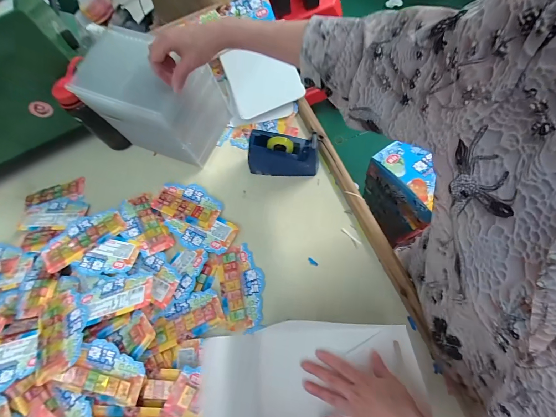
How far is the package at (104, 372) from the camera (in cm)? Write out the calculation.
Opposite edges: (56, 376), (136, 402)
Physical span ≈ 12.8 cm
Apparent span = √((136 - 56)² + (402 - 376)²) = 84 px
Focal length ≈ 280 px
Distance from the camera = focal length × physical span / apparent span = 280 × 12.8 / 84 = 42.7 cm
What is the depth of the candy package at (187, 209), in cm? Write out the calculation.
Opposite edges: (158, 193), (220, 214)
Physical span ≈ 13.2 cm
Apparent span = √((220 - 158)² + (214 - 193)²) = 65 px
Distance from the camera = focal length × physical span / apparent span = 280 × 13.2 / 65 = 56.9 cm
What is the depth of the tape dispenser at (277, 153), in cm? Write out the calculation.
Opposite edges: (248, 152), (318, 155)
Physical span ≈ 13.8 cm
Apparent span = √((318 - 248)² + (155 - 152)²) = 70 px
Distance from the camera = focal length × physical span / apparent span = 280 × 13.8 / 70 = 55.2 cm
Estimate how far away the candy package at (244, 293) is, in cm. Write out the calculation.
Opposite edges: (237, 246), (249, 329)
Physical span ≈ 15.1 cm
Apparent span = √((249 - 237)² + (329 - 246)²) = 84 px
Distance from the camera = focal length × physical span / apparent span = 280 × 15.1 / 84 = 50.3 cm
